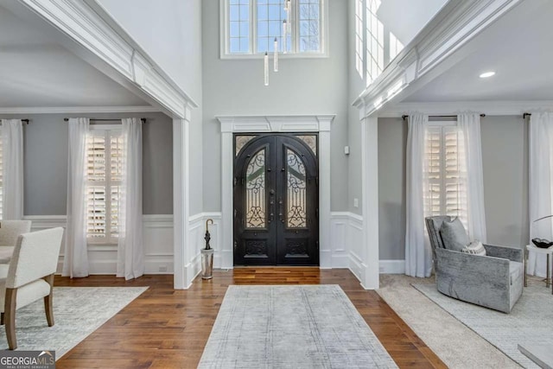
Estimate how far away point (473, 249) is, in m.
3.672
